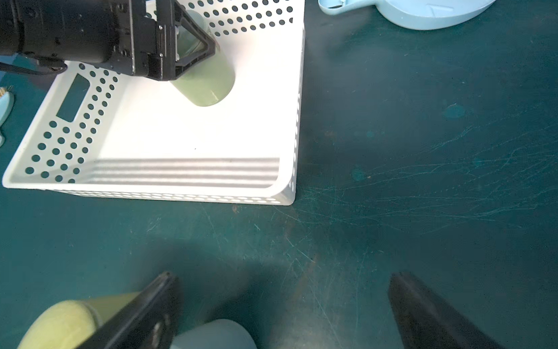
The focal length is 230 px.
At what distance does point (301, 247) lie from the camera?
9.29 inches

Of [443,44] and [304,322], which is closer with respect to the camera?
[304,322]

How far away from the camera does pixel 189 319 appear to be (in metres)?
0.241

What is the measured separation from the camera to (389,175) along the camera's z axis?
0.773ft

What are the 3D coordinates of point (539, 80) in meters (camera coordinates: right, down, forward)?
(0.270, -0.090, 0.227)

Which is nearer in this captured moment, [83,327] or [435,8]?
[83,327]

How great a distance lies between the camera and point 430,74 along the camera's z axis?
25.9 centimetres

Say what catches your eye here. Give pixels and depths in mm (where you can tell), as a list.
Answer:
- green tea canister (211,82): 292 mm
- white perforated basket (153,193)

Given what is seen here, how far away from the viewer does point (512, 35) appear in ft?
0.817

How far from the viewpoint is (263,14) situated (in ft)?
1.014

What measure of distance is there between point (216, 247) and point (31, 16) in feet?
0.756

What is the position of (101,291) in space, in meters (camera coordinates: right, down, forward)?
(-0.211, 0.129, 0.278)

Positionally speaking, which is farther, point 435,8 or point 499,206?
point 435,8

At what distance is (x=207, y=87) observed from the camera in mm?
294

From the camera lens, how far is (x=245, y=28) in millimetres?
333

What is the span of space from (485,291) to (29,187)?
0.440 m

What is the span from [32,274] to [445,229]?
1.647 feet

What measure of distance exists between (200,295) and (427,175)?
10.29 inches
